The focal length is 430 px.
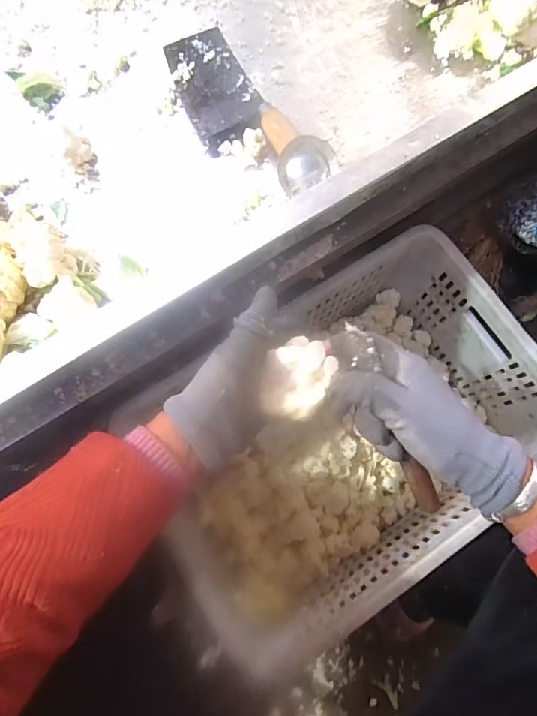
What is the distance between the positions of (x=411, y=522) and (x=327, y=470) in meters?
0.14

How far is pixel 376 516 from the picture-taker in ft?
2.10

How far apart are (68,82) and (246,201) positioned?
282mm

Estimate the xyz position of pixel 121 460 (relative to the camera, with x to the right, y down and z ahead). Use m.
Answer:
(-0.098, 0.068, 0.283)

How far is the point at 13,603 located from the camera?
0.24 m

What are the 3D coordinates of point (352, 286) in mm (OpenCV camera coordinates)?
(121, -103, 616)

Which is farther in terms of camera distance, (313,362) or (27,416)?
(27,416)

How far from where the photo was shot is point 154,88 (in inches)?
20.88

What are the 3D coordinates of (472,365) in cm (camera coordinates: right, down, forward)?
(32.2, 1.2, 67.5)

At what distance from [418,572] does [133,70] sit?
2.256 feet

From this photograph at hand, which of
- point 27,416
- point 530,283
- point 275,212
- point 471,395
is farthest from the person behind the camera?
point 530,283

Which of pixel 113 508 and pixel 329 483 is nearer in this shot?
pixel 113 508

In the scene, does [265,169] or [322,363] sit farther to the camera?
[265,169]

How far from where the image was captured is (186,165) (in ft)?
1.66

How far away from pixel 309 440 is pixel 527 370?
0.31 m

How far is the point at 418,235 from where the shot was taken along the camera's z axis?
0.58 m

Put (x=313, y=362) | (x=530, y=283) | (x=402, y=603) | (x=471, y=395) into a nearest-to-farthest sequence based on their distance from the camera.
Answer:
(x=313, y=362) → (x=402, y=603) → (x=471, y=395) → (x=530, y=283)

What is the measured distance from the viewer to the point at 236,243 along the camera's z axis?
446mm

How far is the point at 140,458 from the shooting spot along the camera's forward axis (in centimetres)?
28.6

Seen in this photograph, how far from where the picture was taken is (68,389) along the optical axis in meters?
0.41

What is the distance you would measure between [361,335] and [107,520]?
21.3 cm

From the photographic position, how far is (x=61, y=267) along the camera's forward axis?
1.355 feet

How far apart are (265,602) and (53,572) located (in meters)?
0.45
